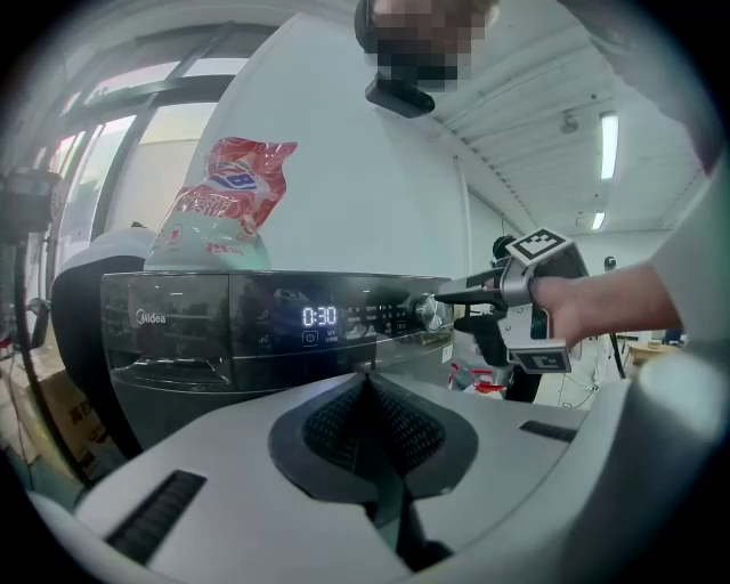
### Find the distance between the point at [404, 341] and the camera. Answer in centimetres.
Approximately 26.4 cm.

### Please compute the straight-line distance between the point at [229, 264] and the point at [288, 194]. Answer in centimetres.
Roughly 100.2 cm.

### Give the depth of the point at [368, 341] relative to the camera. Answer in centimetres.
Maybe 23.1 cm.

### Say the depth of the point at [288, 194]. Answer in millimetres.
It's 941 mm away.

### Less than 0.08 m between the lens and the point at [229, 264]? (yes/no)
No

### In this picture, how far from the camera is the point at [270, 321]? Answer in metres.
The camera is 0.171 m from the point at [270, 321].

